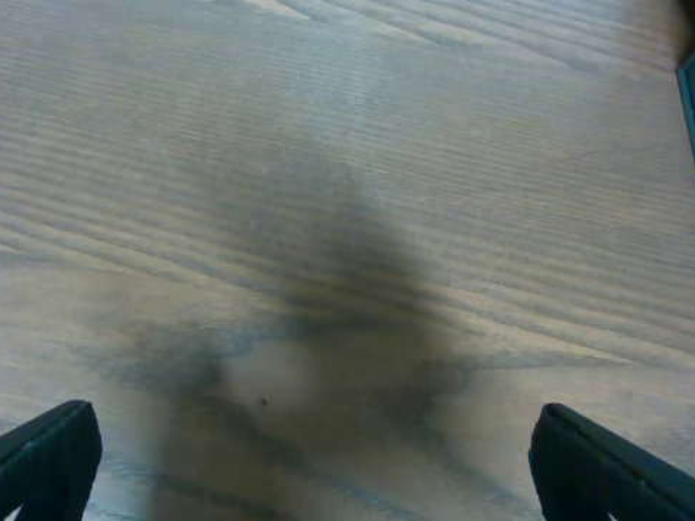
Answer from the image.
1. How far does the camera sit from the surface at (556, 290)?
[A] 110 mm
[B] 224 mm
B
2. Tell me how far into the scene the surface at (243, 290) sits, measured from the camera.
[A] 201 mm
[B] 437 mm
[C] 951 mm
A
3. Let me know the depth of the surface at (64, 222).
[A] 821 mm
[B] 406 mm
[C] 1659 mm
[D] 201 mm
D
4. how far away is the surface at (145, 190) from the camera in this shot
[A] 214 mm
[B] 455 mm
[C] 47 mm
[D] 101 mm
A
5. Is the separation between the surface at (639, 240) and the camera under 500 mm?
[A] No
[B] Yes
B
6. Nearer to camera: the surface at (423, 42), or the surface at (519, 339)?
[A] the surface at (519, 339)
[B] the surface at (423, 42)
A
